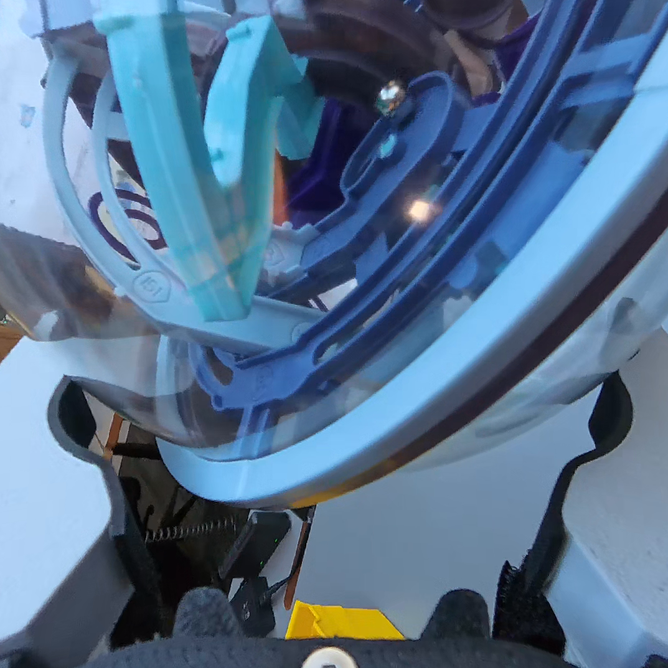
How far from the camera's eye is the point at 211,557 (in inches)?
86.84

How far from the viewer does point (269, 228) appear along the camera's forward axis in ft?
0.24

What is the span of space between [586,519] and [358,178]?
0.193 ft

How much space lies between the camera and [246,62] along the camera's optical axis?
0.07 meters

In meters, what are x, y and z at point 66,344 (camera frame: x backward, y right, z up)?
(-0.091, -0.048, -0.002)

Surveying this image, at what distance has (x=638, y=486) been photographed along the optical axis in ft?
0.24

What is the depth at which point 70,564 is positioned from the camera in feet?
0.21

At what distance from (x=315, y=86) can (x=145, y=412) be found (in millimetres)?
62

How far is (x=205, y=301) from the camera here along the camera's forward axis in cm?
7.8

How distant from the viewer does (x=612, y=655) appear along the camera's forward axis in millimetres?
60

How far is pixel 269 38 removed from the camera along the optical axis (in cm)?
6.5

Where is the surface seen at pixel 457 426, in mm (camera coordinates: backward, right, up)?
(-73, 18, -13)

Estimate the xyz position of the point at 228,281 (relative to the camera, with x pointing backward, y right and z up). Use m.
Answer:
(-0.073, -0.015, 0.008)

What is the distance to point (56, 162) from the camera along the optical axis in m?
0.08
